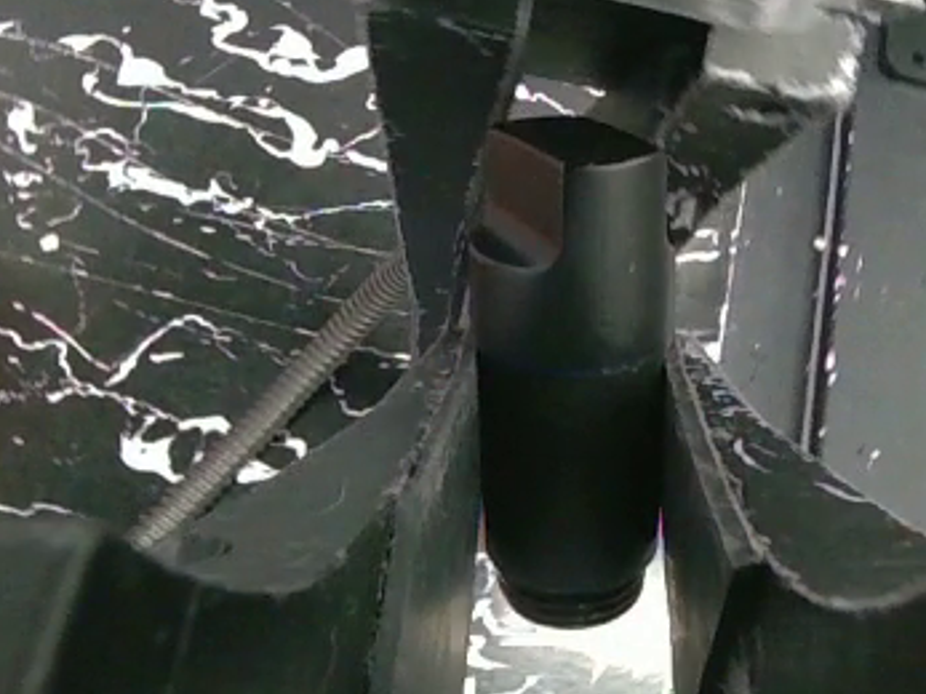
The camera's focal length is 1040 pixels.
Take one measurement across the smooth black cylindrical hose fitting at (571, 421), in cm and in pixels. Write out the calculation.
Real size ≈ 6.5 cm
Edge pixels: (571, 118), (571, 625)
Apparent size = 625 − 118 = 507 px
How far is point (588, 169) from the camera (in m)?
0.116
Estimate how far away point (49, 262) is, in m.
0.383
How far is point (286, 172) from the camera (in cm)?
41.3
